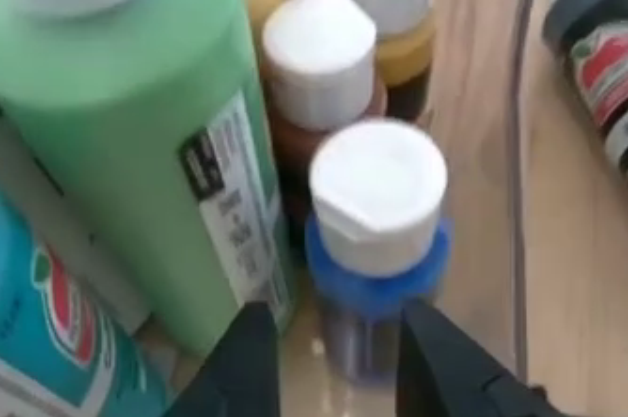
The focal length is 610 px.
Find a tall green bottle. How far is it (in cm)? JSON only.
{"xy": [111, 55], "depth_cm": 9.9}
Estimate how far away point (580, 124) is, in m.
0.241
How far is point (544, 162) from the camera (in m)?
0.235
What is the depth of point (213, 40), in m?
0.102
